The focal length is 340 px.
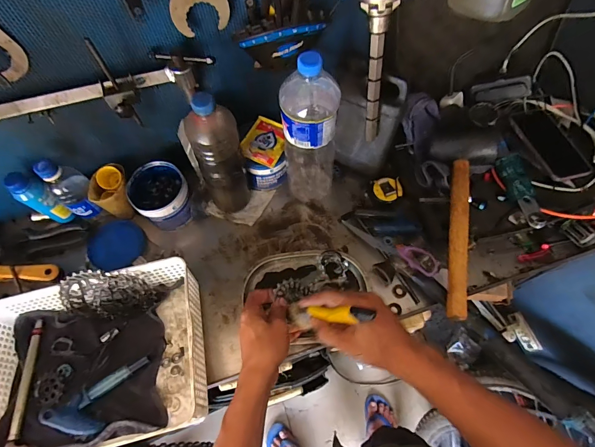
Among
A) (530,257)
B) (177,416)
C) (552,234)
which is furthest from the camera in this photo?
(552,234)

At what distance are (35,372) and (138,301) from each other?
0.19 m

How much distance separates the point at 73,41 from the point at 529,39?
74.7cm

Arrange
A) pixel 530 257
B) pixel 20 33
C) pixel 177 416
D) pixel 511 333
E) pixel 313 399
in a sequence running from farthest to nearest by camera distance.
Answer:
pixel 313 399 > pixel 511 333 > pixel 530 257 > pixel 177 416 > pixel 20 33

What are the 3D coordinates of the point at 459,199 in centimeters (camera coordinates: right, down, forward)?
(27.1, -4.1, 57.5)

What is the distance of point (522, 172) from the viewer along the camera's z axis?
0.58 metres

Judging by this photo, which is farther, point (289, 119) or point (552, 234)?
point (552, 234)

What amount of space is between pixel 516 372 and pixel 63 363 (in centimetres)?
69.9

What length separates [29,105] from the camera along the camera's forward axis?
477mm

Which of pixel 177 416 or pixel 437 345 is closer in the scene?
pixel 177 416

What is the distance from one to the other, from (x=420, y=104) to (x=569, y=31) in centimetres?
31.6

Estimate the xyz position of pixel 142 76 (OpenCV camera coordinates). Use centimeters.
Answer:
(-22.6, -21.4, 50.1)

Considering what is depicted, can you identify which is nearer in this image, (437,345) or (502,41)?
(502,41)

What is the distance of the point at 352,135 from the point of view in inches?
25.88

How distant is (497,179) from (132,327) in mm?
686

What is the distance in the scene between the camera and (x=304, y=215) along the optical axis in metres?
0.68

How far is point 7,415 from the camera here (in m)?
0.52

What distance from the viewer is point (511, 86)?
65.4 centimetres

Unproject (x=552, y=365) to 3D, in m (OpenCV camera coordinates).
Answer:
(0.734, 0.407, 0.989)

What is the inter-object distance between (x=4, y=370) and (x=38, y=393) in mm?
71

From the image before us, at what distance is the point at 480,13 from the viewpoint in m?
0.28

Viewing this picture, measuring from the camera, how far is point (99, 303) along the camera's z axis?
1.880 feet

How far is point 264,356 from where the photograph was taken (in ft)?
1.41
